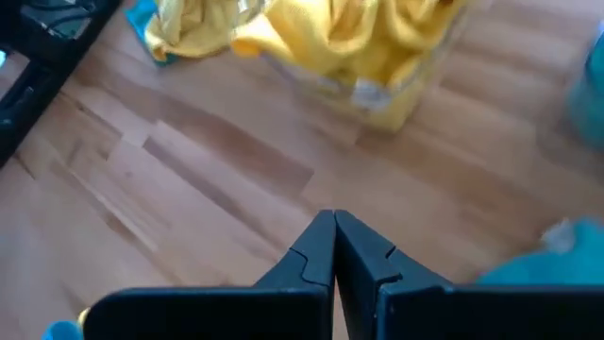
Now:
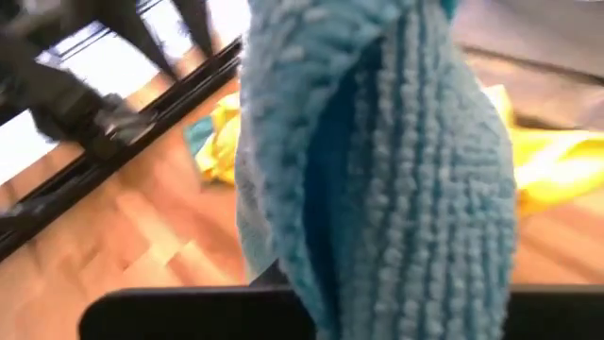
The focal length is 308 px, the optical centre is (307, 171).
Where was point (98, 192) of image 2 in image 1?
[60, 97]
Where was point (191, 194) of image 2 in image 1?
[150, 78]
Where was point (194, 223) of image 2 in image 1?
[159, 104]
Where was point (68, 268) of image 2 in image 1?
[56, 169]
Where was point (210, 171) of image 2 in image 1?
[161, 48]
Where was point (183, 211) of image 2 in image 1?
[146, 96]
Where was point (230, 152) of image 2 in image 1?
[173, 21]
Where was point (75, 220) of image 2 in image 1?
[48, 127]
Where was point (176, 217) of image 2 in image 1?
[140, 103]
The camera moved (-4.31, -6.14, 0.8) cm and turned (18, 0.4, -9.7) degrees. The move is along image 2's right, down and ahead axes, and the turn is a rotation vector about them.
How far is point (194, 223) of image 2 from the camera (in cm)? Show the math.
Match in image 1: (159, 104)
Lens distortion: small
With the camera's turn undone = (159, 104) rotated by (-18, -0.4, 9.7) degrees = (166, 178)
Disparity in y = 178 - 223 = -45 px
Pixels from centre = 178 - 171 = 7 px
Depth = (focal length × move down - pixels from centre × move ahead) / disparity = (308 × (-6.14) - 7 × 0.8) / (-45) = (-1891.12 - 5.6) / (-45) = -1896.72 / (-45) = 42.1 cm
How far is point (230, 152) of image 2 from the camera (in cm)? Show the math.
Match in image 1: (173, 21)
Lens distortion: small
With the camera's turn undone = (173, 21) rotated by (-18, -0.4, 9.7) degrees = (201, 109)
Disparity in y = 109 - 152 = -43 px
Pixels from centre = 109 - 171 = -62 px
Depth = (focal length × move down - pixels from centre × move ahead) / disparity = (308 × (-6.14) - (-62) × 0.8) / (-43) = (-1891.12 - (-49.6)) / (-43) = -1841.52 / (-43) = 42.8 cm
